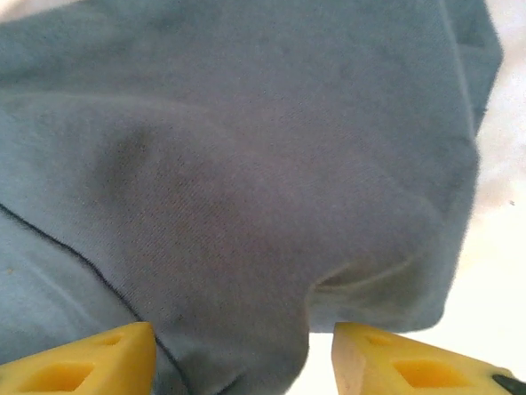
Input: Tell me how to nudge the arm so it's aiming right at the t-shirt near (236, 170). In mm, please.
Output: left 2, up 33
Input: What distance along the pointing axis separates the jaws from the t-shirt? In mm, please. Leave out the unit.
Output: 41
